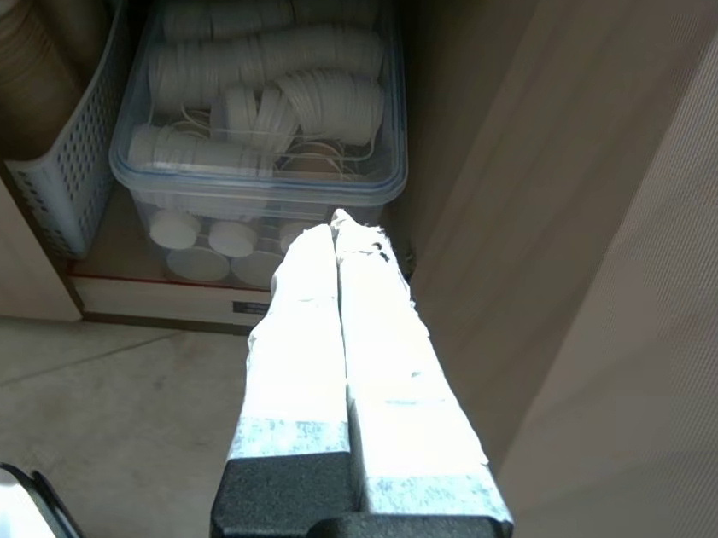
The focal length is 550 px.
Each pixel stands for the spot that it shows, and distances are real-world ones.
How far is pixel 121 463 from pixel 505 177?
0.564m

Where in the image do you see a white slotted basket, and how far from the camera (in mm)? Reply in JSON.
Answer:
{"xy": [69, 172], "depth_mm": 596}

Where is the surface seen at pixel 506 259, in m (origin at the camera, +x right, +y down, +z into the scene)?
(0.101, -0.007, 0.396)

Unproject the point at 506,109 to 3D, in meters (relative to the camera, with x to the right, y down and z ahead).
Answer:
(0.099, -0.109, 0.390)

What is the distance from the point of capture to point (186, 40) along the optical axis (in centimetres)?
64.2

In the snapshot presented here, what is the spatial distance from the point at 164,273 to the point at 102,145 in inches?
7.16

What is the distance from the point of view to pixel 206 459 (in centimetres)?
67.5

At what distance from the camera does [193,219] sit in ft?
1.987

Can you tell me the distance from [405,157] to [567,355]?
325 mm

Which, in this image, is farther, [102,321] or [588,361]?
[102,321]

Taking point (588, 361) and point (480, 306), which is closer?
point (588, 361)

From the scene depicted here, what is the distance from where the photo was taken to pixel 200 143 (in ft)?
1.856

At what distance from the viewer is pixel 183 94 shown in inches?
25.00

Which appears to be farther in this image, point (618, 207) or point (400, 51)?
point (400, 51)

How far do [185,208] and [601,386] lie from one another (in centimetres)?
42.8

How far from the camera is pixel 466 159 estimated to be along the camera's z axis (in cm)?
46.8

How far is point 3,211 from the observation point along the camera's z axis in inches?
18.82

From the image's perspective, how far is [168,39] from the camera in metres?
0.639
